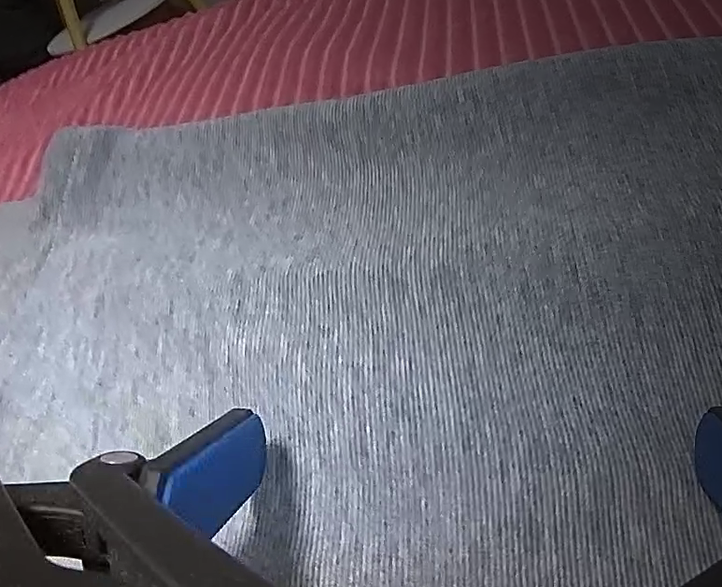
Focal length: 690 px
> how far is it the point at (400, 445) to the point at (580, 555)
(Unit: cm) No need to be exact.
5
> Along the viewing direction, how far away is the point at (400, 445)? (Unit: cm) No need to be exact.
16
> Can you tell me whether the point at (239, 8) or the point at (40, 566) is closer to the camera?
point at (40, 566)
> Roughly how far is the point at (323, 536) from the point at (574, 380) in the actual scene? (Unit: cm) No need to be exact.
7
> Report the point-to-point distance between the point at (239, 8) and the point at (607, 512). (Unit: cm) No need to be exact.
45
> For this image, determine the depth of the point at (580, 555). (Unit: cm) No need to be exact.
13
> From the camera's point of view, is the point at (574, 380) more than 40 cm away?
No.
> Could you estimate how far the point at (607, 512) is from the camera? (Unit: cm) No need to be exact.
14
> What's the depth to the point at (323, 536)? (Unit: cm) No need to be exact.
15
